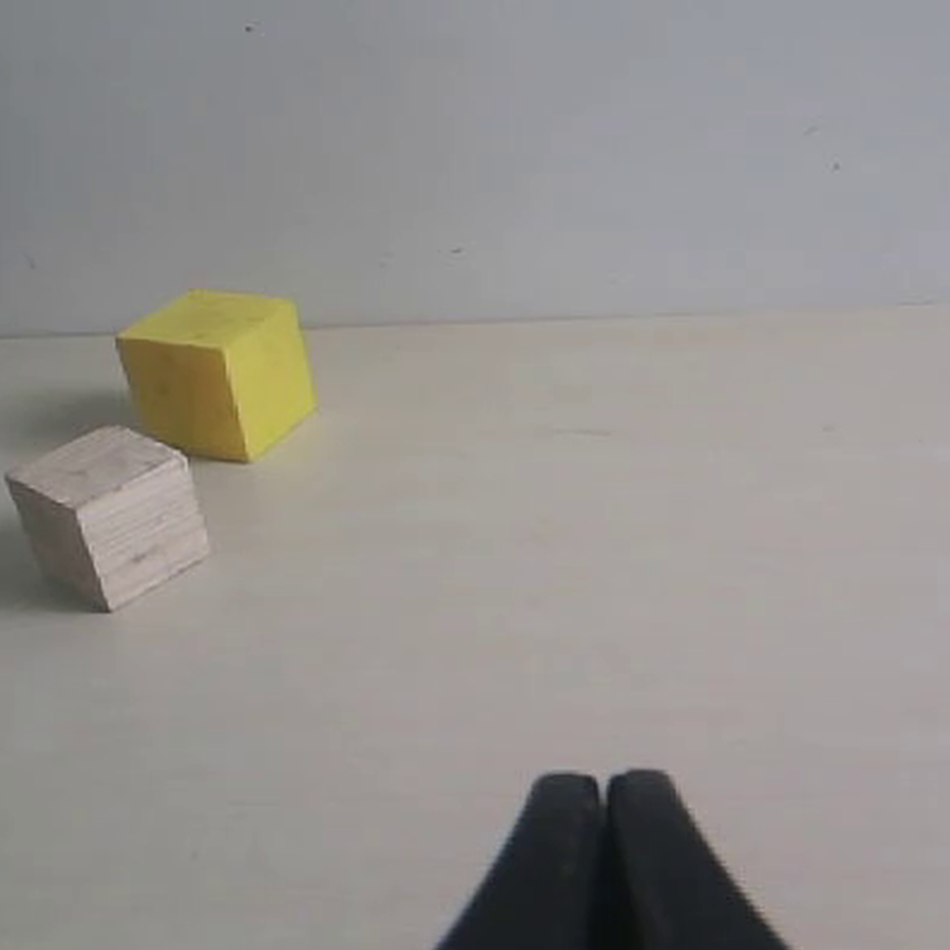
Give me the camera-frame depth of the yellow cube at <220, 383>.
549 millimeters
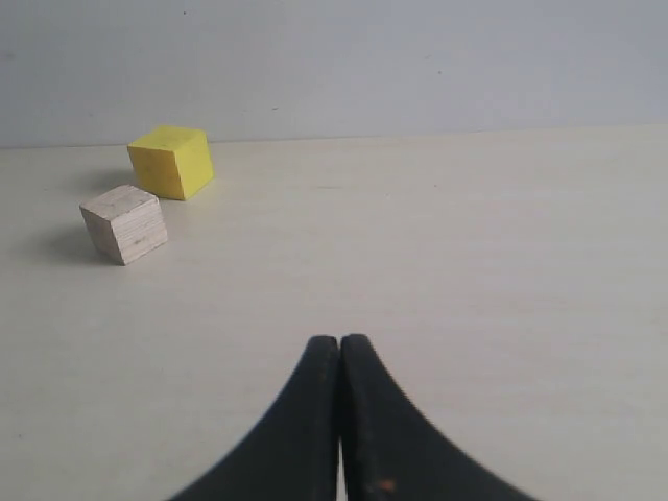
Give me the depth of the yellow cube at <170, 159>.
544 millimeters
